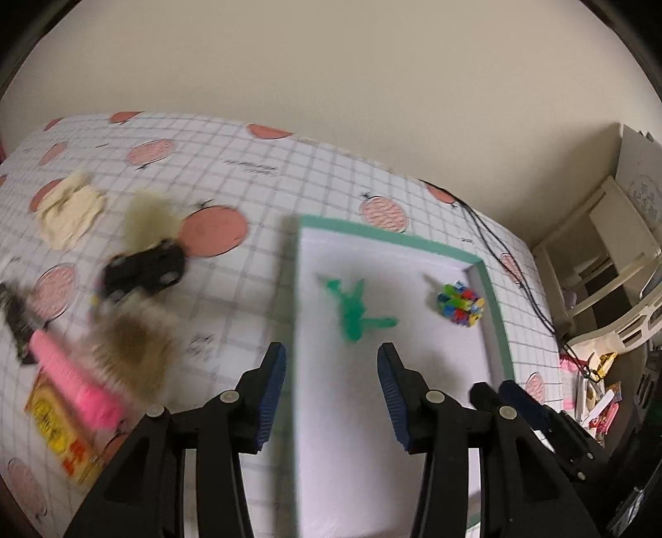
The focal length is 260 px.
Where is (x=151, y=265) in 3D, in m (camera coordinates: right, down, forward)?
(-0.127, -0.014, 0.148)

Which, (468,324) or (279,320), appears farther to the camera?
(468,324)

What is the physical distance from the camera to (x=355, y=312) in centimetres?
21.3

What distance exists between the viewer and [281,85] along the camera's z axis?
0.297 m

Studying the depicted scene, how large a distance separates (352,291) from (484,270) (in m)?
0.180

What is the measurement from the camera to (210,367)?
163 millimetres

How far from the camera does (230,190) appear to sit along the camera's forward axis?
24.7 centimetres

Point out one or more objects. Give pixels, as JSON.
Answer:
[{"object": "pink comb", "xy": [73, 383]}]

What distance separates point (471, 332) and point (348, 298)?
15.4 centimetres

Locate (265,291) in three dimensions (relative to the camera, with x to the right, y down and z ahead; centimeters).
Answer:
(-5.3, 0.5, 20.6)

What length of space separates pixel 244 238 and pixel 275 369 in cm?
16.1

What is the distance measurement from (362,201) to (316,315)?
0.168 m

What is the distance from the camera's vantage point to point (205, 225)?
0.217 meters

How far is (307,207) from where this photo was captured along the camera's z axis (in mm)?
267

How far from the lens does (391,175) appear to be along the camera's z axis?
355 millimetres

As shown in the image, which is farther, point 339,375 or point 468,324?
point 468,324

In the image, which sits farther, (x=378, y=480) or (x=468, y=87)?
(x=468, y=87)

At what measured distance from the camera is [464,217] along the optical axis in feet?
1.226
